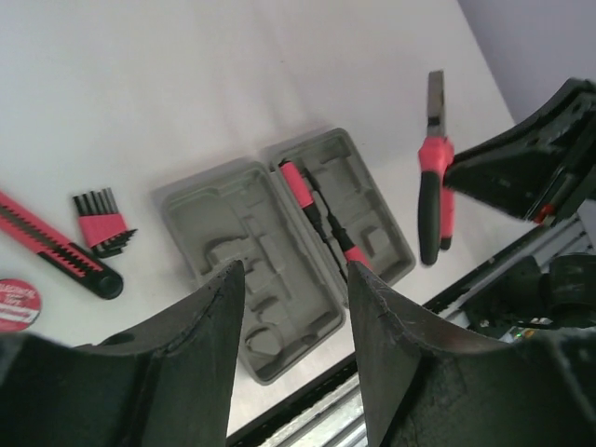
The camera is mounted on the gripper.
Q1. Kindly provide the distance between the case at (207, 216) and the round red disc at (14, 303). Roughly is fine.
A1. 7 inches

Q2. Give me the range from the camera to the round red disc at (14, 303). Roughly is fine.
A2. 11 inches

Q3. Please report the distance between the lens and the case at (207, 216). Roughly is fine.
A3. 14 inches

Q4. farther from camera: pixel (358, 339) or pixel (311, 126)?
A4. pixel (311, 126)

Q5. I want to know how far pixel (266, 157) is from the camera. Roughly is fine.
A5. 17 inches

Q6. Is pixel (574, 296) less than 10 inches away from where the picture was taken? (yes/no)
A6. no

Q7. Looking at this photo, what's the depth of pixel (270, 347)? Roughly is fine.
A7. 14 inches

